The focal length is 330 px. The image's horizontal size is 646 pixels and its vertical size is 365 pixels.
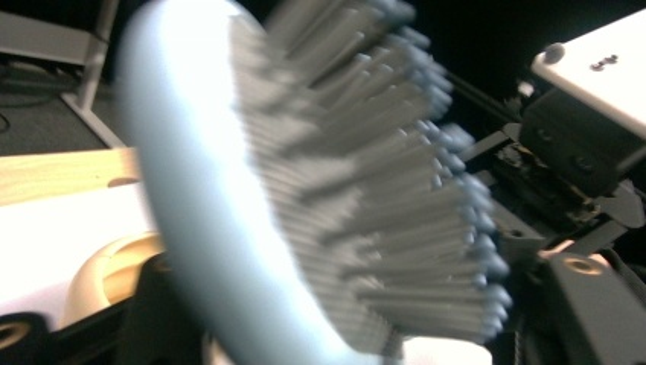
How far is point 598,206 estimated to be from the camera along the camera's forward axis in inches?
5.75

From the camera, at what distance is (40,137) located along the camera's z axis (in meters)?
1.31

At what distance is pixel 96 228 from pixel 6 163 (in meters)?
0.14

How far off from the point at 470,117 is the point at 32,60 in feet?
6.67

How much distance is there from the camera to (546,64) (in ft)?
0.43

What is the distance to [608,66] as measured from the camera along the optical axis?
0.12 m

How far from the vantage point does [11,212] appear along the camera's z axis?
294mm

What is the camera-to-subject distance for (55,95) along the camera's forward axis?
5.171ft

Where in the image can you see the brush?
(230,228)

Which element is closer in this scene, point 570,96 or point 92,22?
point 570,96

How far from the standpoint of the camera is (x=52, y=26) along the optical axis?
1306mm

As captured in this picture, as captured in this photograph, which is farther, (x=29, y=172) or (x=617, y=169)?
(x=29, y=172)

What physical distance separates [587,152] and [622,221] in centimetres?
3.5

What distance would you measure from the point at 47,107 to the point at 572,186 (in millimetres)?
1925

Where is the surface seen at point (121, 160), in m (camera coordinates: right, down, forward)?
(-0.279, -0.031, 0.454)

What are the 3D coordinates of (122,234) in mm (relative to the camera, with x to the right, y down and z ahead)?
(-204, 53, 334)

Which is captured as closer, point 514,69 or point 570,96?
point 570,96

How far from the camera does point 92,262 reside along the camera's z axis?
0.19 m
